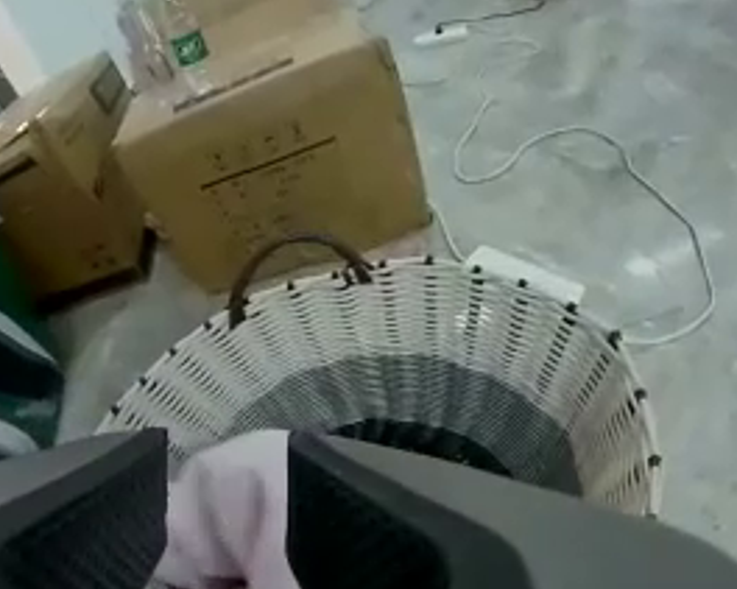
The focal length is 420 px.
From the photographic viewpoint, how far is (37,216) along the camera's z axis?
2.600 ft

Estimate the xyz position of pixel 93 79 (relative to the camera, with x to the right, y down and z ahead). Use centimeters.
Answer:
(-76.4, -62.3, 93.3)

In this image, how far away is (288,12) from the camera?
0.845 metres

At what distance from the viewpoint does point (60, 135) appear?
28.80 inches

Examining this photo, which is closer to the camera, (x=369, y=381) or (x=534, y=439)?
(x=534, y=439)

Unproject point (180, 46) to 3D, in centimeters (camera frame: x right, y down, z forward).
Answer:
(-31.8, -45.1, 62.4)

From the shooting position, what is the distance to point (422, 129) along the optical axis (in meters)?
1.234

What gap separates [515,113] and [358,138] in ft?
2.194

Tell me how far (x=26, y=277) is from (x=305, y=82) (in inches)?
36.67

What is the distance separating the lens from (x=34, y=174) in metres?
0.716

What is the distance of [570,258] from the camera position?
33.11 inches

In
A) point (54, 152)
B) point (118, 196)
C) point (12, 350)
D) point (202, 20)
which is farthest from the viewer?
point (118, 196)

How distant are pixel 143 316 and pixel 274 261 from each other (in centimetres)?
37.9

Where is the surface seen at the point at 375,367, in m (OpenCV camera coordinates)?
(0.009, 0.082, 0.491)

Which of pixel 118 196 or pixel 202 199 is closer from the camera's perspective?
pixel 202 199

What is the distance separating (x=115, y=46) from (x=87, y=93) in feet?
6.478

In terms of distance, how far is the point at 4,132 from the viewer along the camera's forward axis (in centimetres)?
75.8

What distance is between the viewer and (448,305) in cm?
40.9

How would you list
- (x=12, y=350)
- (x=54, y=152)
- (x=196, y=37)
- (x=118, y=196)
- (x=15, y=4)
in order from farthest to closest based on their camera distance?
1. (x=15, y=4)
2. (x=118, y=196)
3. (x=54, y=152)
4. (x=196, y=37)
5. (x=12, y=350)

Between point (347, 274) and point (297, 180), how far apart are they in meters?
0.460

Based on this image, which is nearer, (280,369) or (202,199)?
(280,369)

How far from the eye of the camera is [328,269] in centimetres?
95.9

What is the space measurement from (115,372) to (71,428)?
16.5 cm
